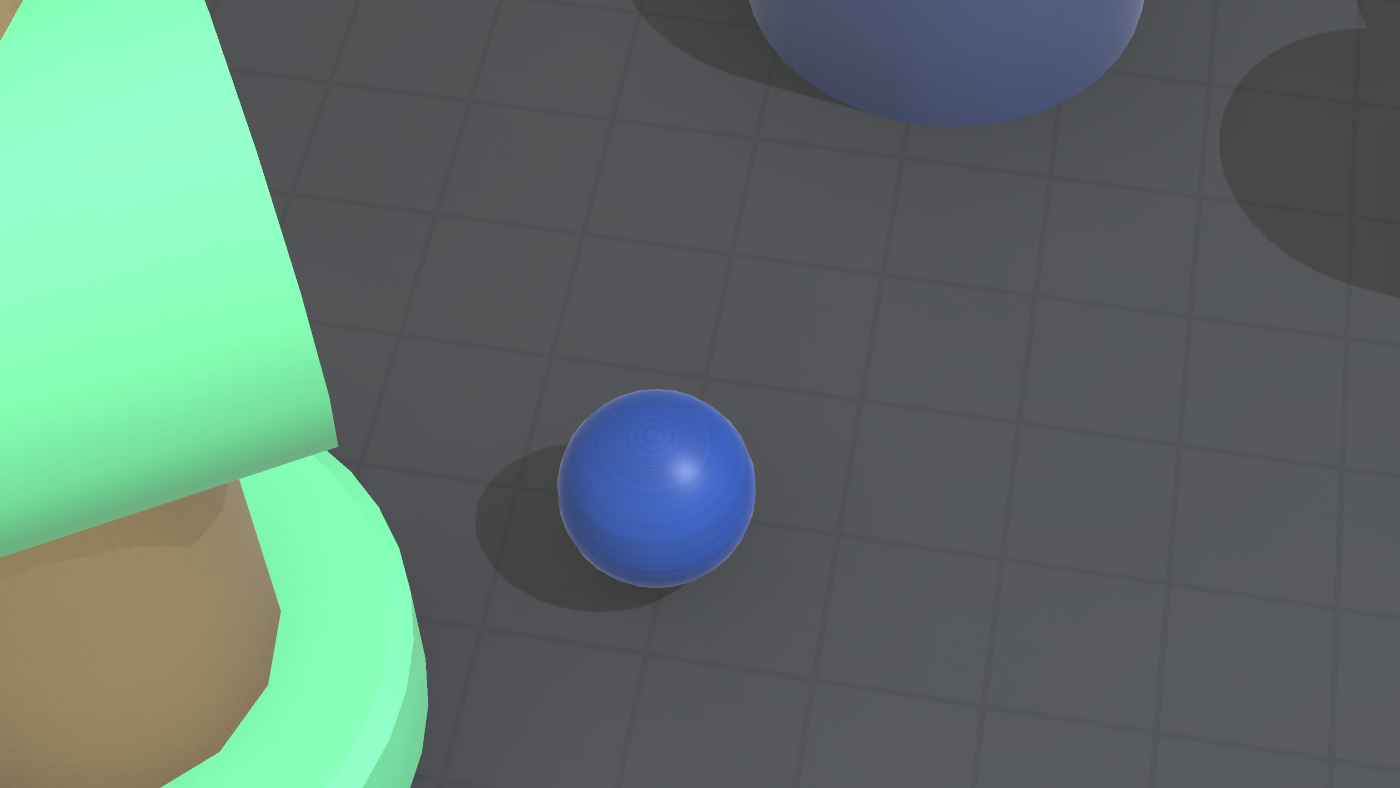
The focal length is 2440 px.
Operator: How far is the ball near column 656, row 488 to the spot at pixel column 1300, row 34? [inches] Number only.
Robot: 8.5
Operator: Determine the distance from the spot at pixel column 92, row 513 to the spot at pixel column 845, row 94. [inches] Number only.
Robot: 10.4
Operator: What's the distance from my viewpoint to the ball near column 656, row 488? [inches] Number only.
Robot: 18.5
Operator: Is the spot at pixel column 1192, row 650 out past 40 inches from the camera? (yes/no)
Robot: no
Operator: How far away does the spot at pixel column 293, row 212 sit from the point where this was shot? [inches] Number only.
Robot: 21.8
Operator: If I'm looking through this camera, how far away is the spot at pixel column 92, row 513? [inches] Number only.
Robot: 13.8
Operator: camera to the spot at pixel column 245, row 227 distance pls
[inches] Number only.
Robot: 12.8
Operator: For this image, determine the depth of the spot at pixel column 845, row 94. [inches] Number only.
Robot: 22.4
